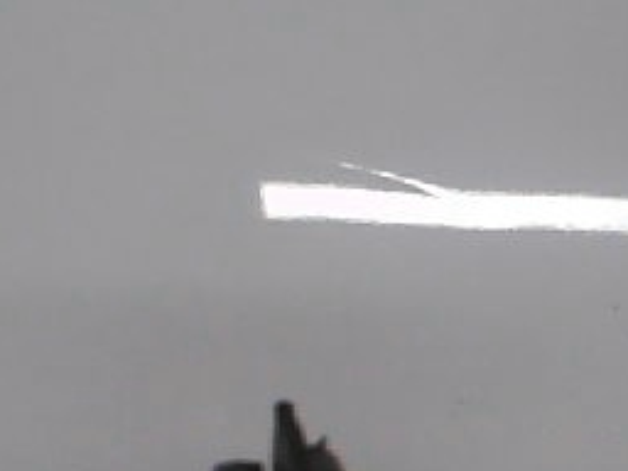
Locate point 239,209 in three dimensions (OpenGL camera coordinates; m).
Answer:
(-0.024, 0.008, -0.380)

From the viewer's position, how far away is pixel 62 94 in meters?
0.38

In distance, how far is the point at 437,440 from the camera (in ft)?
1.23

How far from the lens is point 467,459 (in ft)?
1.23

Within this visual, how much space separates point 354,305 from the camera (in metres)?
0.38

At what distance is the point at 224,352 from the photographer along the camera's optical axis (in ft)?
1.24

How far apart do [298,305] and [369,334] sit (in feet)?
0.08

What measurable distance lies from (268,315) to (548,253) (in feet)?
0.29

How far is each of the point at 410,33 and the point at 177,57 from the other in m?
0.07

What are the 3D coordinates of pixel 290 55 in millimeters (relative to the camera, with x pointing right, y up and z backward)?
(-7, 57, -382)

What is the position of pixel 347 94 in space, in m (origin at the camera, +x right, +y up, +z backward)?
(0.010, 0.045, -0.382)

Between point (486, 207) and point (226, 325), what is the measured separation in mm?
89

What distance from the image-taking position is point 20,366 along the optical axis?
0.38 metres

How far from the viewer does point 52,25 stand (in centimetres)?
38.3

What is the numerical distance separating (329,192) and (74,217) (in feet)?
0.27

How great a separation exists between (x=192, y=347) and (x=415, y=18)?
12.5cm

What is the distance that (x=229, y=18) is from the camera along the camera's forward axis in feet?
1.26

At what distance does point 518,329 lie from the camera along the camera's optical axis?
0.38 m
